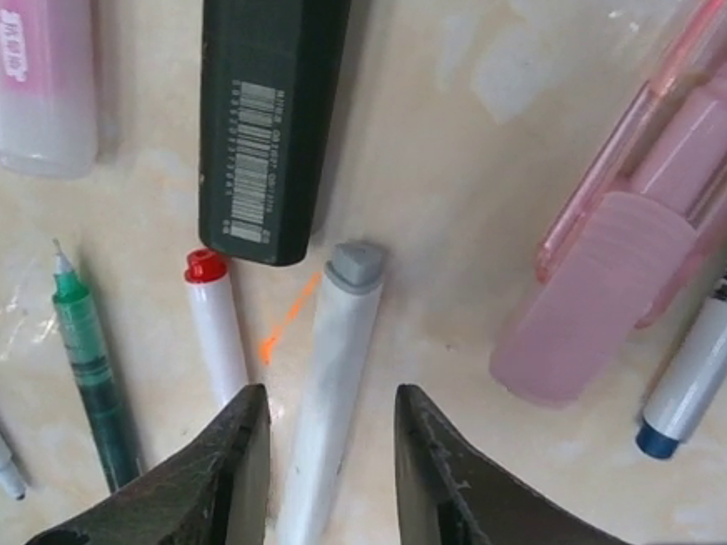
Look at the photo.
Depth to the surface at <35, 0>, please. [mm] I'd say 135 mm.
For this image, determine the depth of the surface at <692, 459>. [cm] That's 16.5 cm.
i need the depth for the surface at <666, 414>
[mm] Its depth is about 150 mm.
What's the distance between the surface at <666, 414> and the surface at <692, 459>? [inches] 0.9 in or so.
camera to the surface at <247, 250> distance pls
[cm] Approximately 15.1 cm.
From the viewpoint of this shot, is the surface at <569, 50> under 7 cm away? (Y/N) N.
